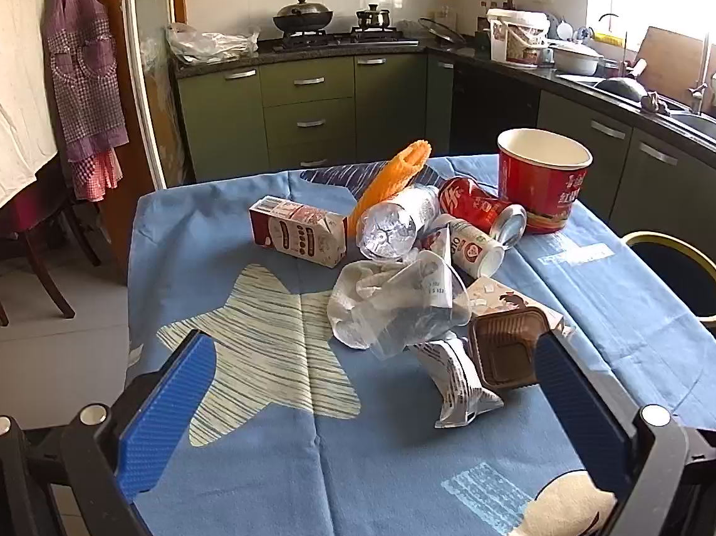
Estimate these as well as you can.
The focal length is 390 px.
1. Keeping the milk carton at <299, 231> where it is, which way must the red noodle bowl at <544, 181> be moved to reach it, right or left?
Left
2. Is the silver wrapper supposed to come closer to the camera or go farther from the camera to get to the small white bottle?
Farther
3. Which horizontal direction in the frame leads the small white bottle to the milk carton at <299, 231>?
Left
